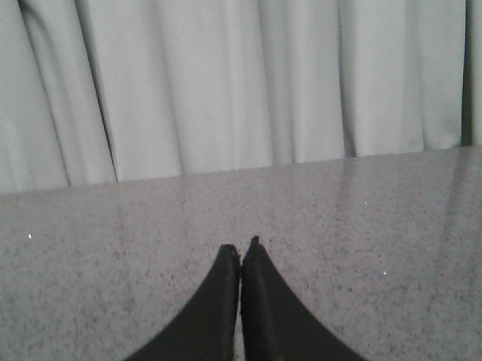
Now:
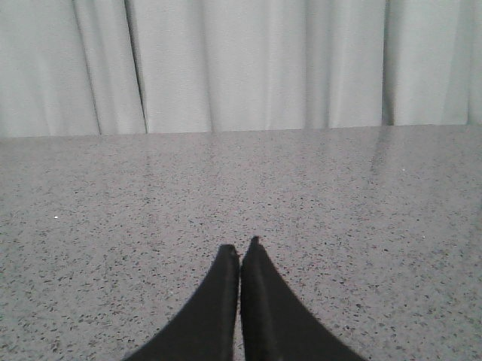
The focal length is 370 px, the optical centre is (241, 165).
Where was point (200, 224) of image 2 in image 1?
[171, 278]
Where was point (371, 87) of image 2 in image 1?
[332, 123]
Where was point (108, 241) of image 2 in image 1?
[79, 305]
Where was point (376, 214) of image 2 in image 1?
[341, 252]
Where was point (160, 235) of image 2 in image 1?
[132, 292]
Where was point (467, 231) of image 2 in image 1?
[425, 263]
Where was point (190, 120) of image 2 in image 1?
[160, 165]
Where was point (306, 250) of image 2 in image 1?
hidden
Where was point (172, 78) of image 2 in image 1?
[140, 126]
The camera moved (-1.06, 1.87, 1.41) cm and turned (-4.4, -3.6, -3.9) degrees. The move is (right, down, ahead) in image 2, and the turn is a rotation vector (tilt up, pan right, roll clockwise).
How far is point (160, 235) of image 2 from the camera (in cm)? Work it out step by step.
In image 1: (132, 292)
Lens distortion: small
Corrected for the turn = (132, 292) rotated by (4.4, 3.6, 3.9) degrees = (152, 253)
Parallax in y = 253 − 235 = 18 px
Pixels from centre = 253 − 165 = 88 px
Depth = (focal length × move down − pixels from centre × move ahead) / parallax = (370 × 1.87 − 88 × 1.41) / 18 = (691.9 − 124.08) / 18 = 567.82 / 18 = 31.5 cm
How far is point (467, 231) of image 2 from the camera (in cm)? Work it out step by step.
In image 1: (425, 263)
Lens distortion: small
Corrected for the turn = (425, 263) rotated by (4.4, 3.6, 3.9) degrees = (445, 249)
Parallax in x = 445 − 467 = -22 px
Pixels from centre = 445 − 241 = 204 px
Depth = (focal length × move right − pixels from centre × move ahead) / parallax = (370 × (-1.06) − 204 × 1.41) / (-22) = (-392.2 − 287.64) / (-22) = -679.84 / (-22) = 30.9 cm
